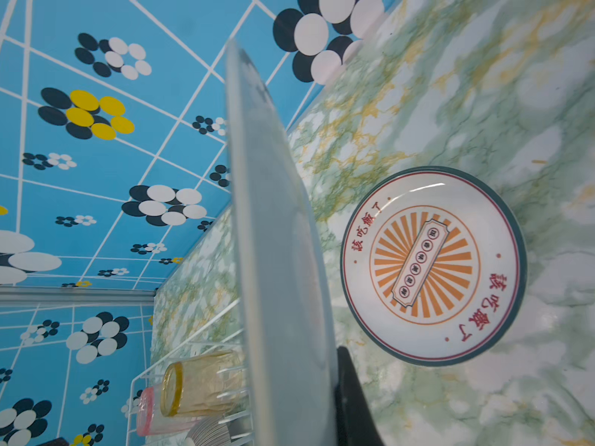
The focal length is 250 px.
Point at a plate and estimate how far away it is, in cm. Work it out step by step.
Location: (433, 265)
Edges: (342, 281), (525, 251)
Apparent size = sqrt((525 - 342)**2 + (281 - 251)**2) = 185 px
True size ~ 17.3 cm
Distance = focal length * true size / apparent size = 250 * 17.3 / 185 = 23.4 cm
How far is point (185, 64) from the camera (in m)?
0.389
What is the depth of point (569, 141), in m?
0.200
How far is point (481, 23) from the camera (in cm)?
26.8
